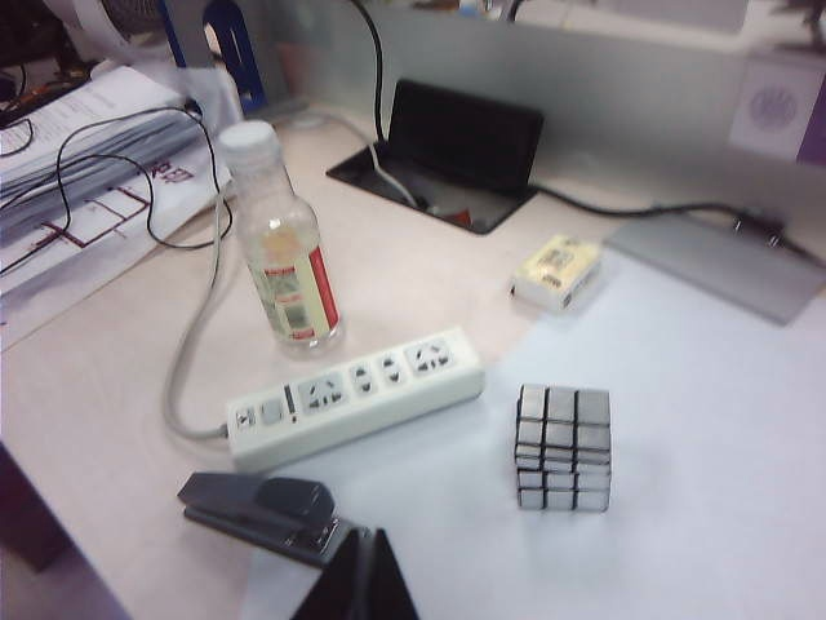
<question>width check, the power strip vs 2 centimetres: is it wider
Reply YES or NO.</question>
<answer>YES</answer>
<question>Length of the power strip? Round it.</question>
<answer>19 centimetres</answer>
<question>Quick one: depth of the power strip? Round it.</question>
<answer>43 centimetres</answer>
